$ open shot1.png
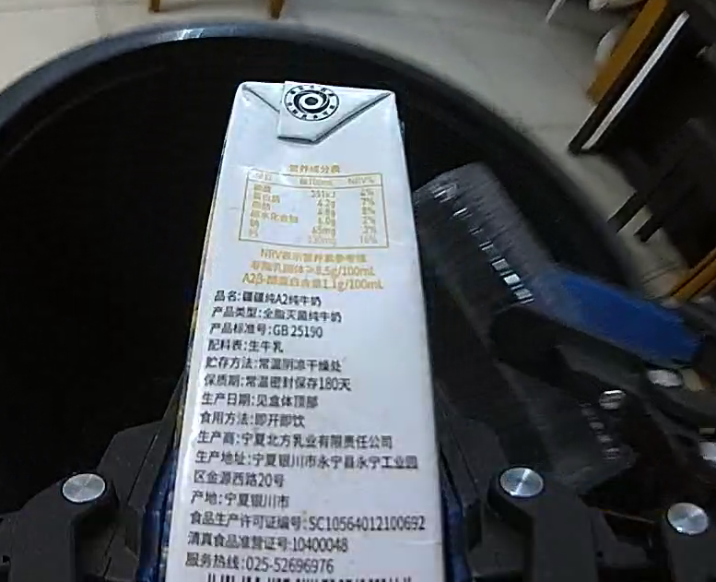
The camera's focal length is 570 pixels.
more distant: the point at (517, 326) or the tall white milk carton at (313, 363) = the point at (517, 326)
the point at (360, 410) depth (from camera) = 8.6 cm
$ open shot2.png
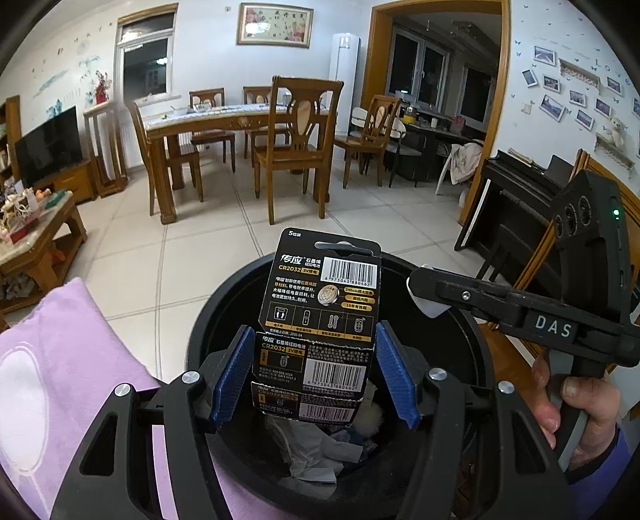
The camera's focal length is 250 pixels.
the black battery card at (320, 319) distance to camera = 13.2 cm
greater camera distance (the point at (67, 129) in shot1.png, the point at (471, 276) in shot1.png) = the point at (67, 129) in shot1.png
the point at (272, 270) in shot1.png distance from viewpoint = 9.8 cm
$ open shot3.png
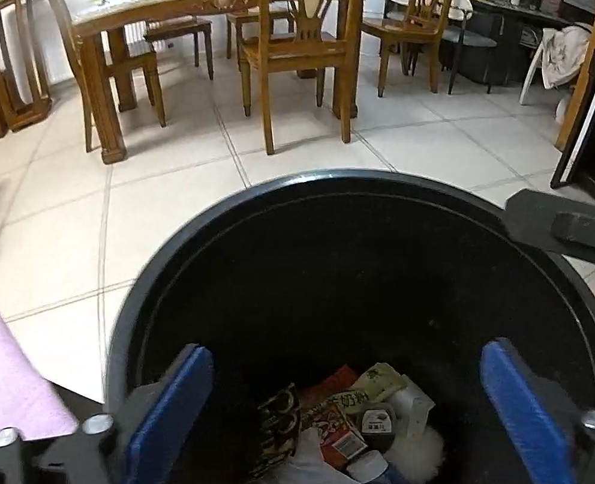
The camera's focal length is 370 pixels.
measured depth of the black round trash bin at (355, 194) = 25.5 cm
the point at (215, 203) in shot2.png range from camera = 187.7 cm
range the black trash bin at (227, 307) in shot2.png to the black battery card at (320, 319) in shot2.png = 10.5 cm
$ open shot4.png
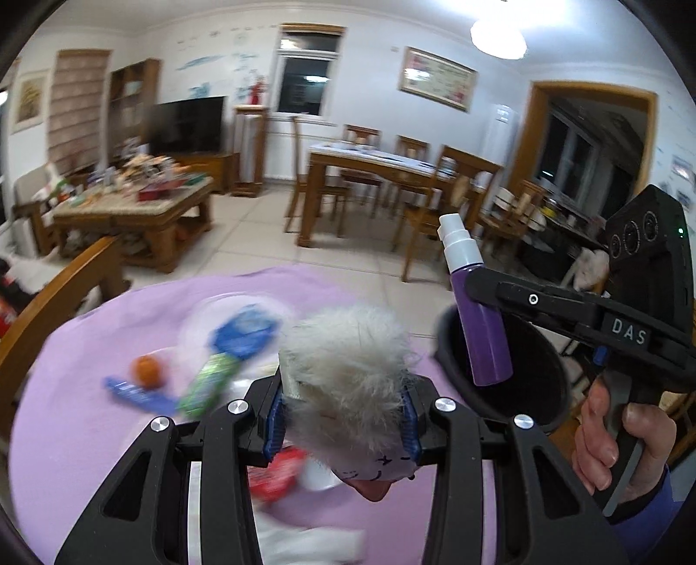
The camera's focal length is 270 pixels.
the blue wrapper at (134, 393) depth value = 19.8 cm
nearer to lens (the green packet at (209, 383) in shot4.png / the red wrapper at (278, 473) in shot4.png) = the red wrapper
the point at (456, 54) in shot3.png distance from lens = 223.6 cm
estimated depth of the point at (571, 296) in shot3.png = 18.0 cm
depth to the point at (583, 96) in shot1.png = 218.4 cm
